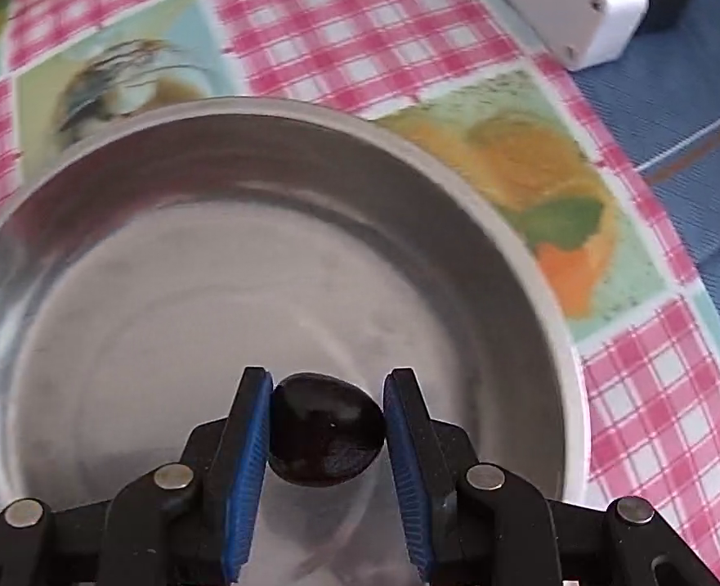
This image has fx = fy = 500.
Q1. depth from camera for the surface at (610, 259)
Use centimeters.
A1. 18.0

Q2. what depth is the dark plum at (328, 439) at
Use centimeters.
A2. 11.4

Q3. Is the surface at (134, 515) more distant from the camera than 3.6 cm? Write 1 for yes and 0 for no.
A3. 1

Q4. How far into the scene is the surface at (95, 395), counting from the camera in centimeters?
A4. 17.2

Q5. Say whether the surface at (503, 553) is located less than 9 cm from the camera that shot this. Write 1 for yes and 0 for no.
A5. 1

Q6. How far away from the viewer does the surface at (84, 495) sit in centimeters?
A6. 16.2

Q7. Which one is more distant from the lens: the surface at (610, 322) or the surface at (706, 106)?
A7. surface at (706, 106)

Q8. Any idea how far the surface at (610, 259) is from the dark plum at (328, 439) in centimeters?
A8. 13.3

